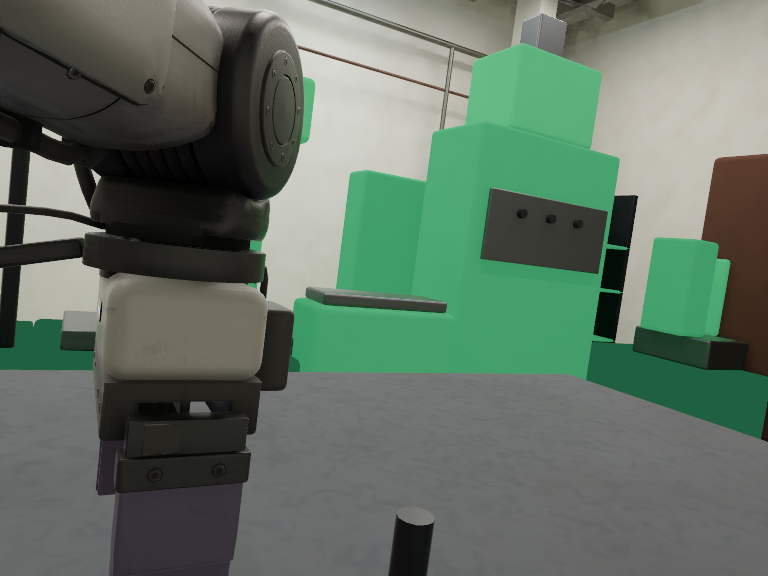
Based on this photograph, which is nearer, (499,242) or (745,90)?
(499,242)

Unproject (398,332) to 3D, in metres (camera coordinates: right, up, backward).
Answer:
(0.081, -0.250, -3.210)

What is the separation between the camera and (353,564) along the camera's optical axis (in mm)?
445

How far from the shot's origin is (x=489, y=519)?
552mm

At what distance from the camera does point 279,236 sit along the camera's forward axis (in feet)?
19.889

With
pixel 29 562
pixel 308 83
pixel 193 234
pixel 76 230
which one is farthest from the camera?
pixel 76 230

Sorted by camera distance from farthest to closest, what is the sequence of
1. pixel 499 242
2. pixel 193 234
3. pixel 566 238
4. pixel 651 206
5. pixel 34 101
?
pixel 651 206 > pixel 566 238 > pixel 499 242 > pixel 193 234 > pixel 34 101

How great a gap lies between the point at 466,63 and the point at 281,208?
292.0cm

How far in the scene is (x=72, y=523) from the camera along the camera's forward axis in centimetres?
45.2

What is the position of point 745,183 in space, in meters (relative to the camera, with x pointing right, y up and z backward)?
(2.876, 0.831, -4.546)

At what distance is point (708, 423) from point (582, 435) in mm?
350

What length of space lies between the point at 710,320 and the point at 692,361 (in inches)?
23.38

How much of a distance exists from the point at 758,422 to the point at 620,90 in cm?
414.2

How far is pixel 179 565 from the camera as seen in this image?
0.623 feet

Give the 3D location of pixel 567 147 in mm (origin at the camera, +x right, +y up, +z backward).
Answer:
(1230, 942, -3832)

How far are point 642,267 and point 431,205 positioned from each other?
3.456m

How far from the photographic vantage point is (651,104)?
6.342 meters

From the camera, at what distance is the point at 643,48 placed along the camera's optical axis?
649.1cm

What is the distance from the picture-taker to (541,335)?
3931 mm

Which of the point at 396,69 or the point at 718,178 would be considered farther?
the point at 396,69

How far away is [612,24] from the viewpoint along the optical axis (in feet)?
22.653

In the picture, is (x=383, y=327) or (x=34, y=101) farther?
(x=383, y=327)

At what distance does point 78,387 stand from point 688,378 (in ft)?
13.927
